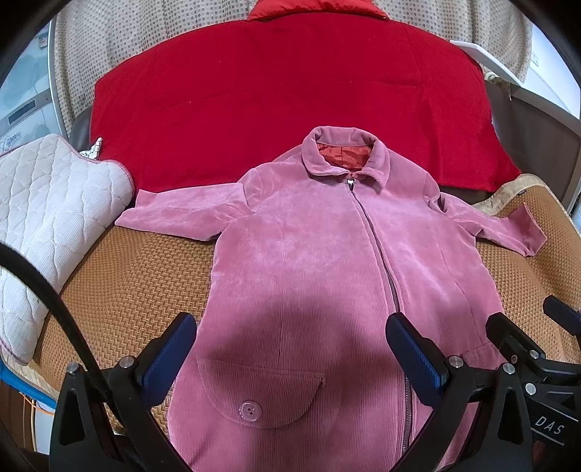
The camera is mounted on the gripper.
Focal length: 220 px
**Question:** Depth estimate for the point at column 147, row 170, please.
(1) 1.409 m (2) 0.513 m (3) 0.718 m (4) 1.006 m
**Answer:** (2) 0.513 m

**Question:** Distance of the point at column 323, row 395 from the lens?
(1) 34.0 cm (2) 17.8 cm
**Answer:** (2) 17.8 cm

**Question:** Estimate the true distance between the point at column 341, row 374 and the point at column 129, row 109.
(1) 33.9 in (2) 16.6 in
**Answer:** (1) 33.9 in

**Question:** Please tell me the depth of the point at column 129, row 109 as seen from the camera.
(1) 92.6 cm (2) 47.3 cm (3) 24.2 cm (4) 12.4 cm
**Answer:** (2) 47.3 cm

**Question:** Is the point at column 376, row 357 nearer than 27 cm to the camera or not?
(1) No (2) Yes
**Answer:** (2) Yes

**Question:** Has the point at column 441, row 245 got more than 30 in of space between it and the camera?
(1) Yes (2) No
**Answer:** (2) No

